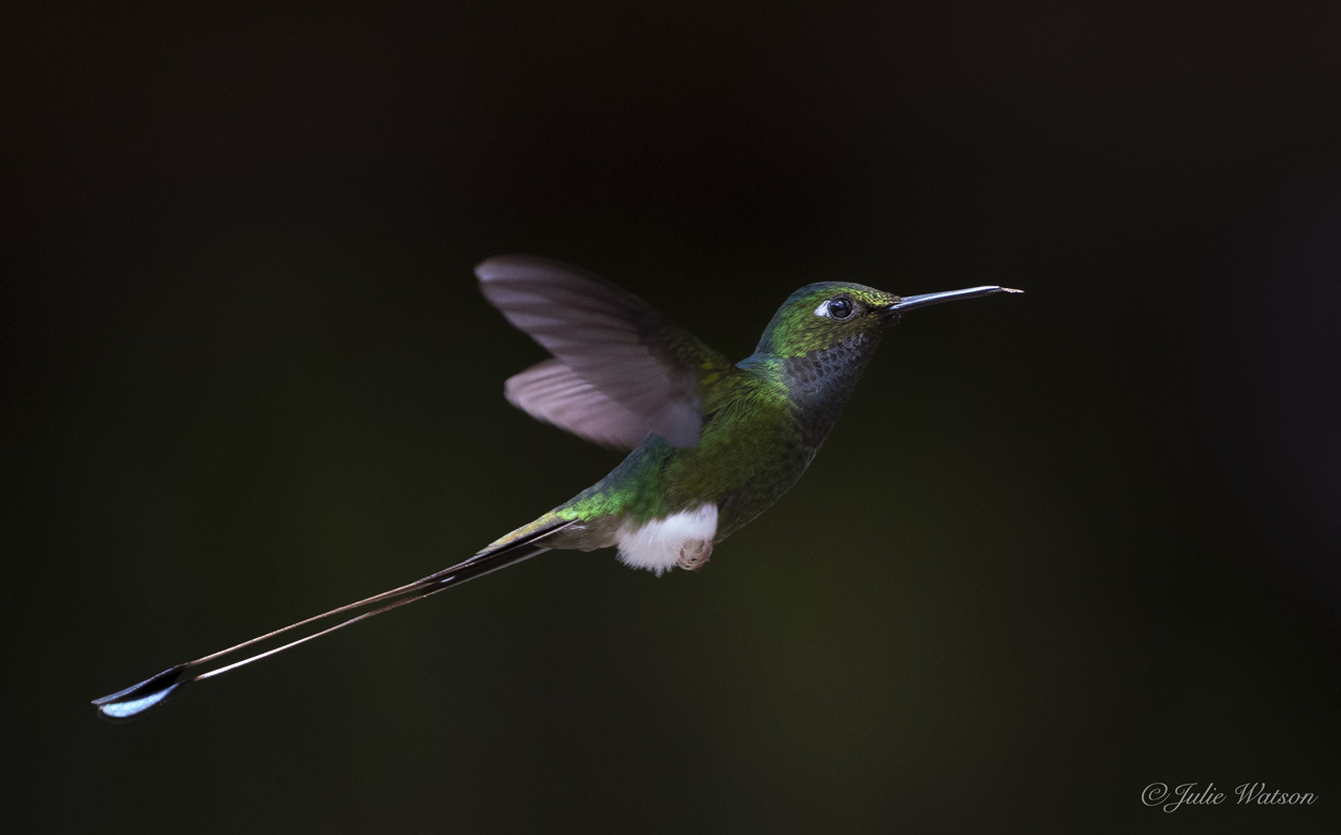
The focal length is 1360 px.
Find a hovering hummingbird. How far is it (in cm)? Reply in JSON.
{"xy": [656, 417], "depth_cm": 16.2}
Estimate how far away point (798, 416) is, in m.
0.173
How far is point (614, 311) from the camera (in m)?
0.151
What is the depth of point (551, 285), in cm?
14.6
